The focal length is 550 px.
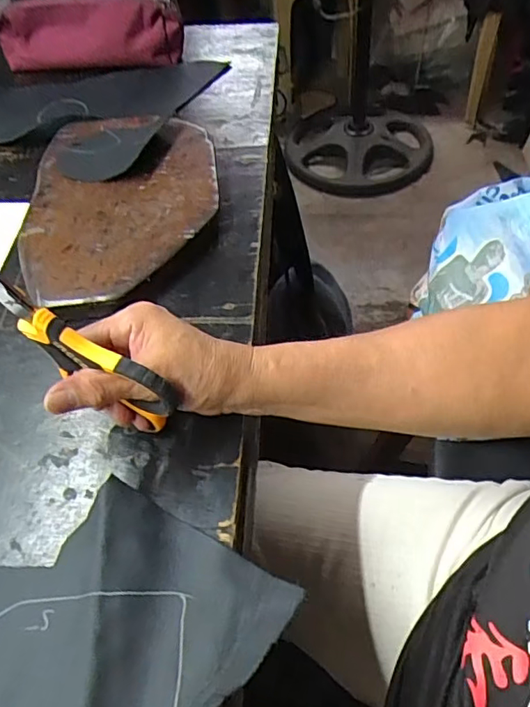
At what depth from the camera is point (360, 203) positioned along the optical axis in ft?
5.44

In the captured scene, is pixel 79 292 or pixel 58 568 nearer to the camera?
pixel 58 568

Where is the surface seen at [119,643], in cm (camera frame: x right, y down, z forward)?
(-7.6, 15.2, 28.6)

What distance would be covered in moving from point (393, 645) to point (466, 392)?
20.1 cm

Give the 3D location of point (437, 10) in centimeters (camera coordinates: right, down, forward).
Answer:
(50.7, -100.3, 164.0)

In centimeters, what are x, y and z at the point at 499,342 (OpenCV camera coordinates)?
(13.9, -0.6, 32.5)

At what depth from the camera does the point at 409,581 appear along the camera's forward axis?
0.41 meters

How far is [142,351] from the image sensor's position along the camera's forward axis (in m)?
0.33

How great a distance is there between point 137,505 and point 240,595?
8.3 cm

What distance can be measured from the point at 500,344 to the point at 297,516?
245 millimetres

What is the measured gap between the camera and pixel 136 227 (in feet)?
1.60

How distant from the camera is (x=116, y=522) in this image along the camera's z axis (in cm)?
32.4

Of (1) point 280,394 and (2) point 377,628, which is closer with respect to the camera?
(1) point 280,394

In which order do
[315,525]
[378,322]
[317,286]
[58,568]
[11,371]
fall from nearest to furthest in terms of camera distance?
[58,568], [11,371], [315,525], [317,286], [378,322]

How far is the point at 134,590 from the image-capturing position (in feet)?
0.99

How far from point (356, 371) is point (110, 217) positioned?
28.3cm

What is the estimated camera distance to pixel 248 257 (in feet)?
1.59

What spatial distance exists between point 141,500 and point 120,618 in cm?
6.7

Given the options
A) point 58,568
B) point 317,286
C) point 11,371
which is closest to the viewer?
point 58,568

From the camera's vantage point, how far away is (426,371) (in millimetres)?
339

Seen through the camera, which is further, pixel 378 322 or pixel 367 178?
pixel 367 178

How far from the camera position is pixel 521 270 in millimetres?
491

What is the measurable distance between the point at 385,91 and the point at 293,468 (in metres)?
1.76
